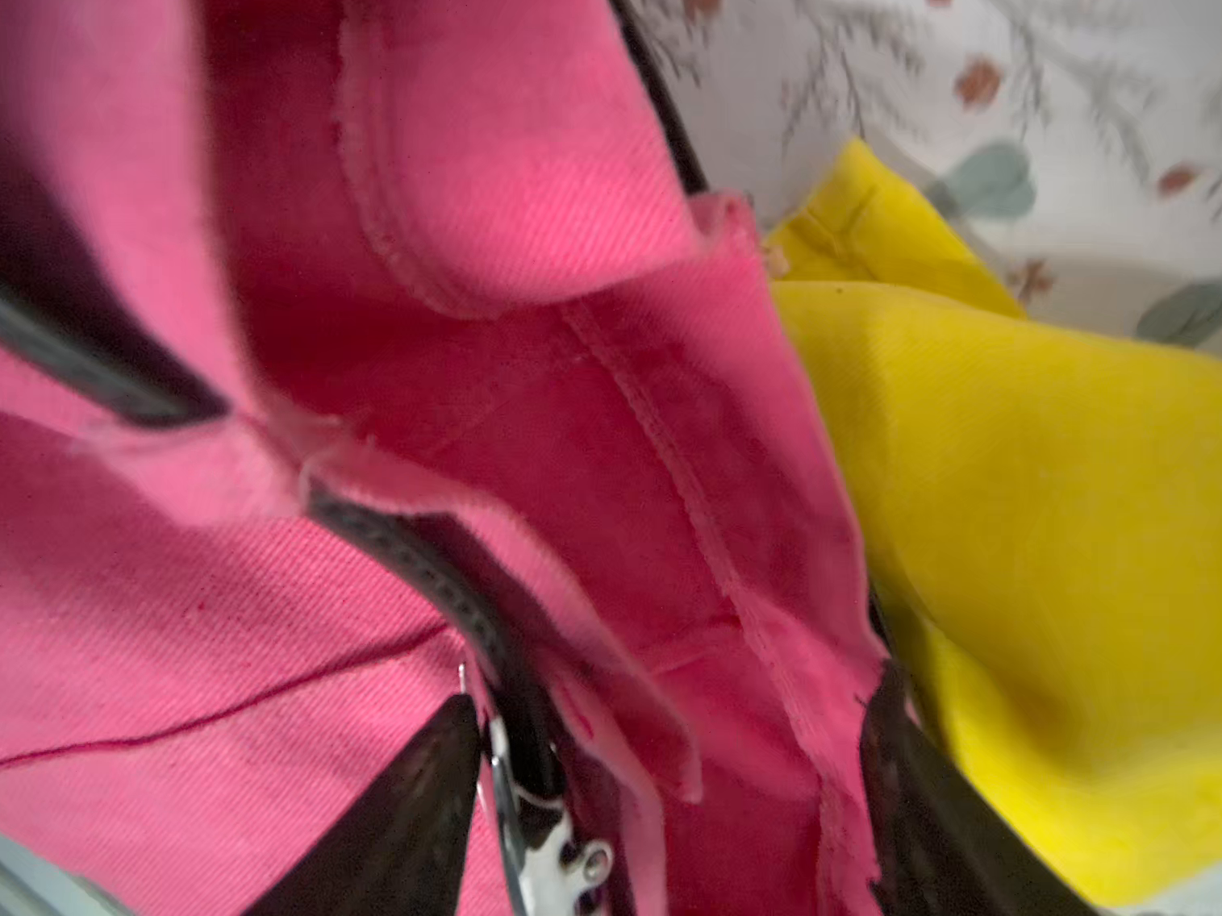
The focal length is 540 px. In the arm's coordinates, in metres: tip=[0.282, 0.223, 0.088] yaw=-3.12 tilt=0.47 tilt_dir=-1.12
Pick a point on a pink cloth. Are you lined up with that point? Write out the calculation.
Pink cloth: pixel (116, 712)
Where the gripper would land: (724, 589)
Offset right in the image ≈ -0.098 m
Offset up in the image ≈ 0.001 m
Image right, in the arm's axes = (cos(yaw), sin(yaw)) = (cos(-3.12), sin(-3.12)) = (-1.000, -0.022)
Image up, in the arm's axes = (-sin(yaw), cos(yaw)) = (0.022, -1.000)
Move = offset right × image right + offset up × image up = -0.098 × (-1.000, -0.022) + 0.001 × (0.022, -1.000) = (0.098, 0.001) m
Goal = tip + move = (0.282, 0.223) + (0.098, 0.001) = (0.380, 0.224) m
Distance to move = √(0.098² + 0.001²) = 0.098 m
Lined up (within 0.02 m)? 0.098 ≥ 0.02, so no
